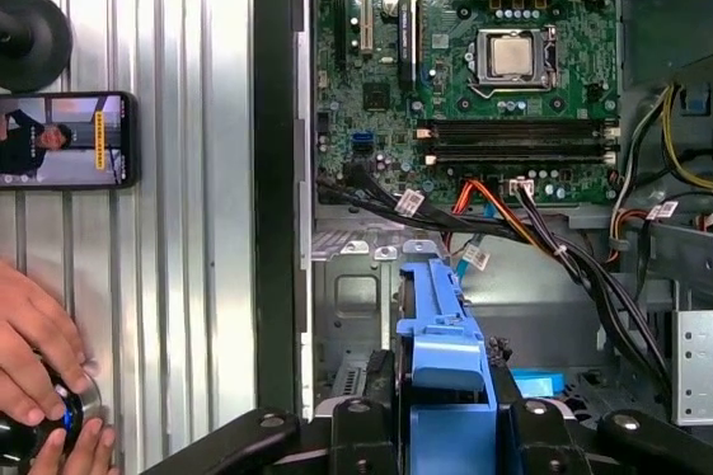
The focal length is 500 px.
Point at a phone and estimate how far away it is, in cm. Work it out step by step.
Pixel: (71, 139)
Opposite edges: (69, 93), (69, 188)
Apparent size = 188 - 93 = 95 px
Actual size ≈ 7.8 cm
Distance = focal length * actual size / apparent size = 500 * 7.8 / 95 = 41.1 cm
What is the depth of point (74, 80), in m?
0.419
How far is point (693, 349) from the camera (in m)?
0.262
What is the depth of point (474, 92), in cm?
40.6
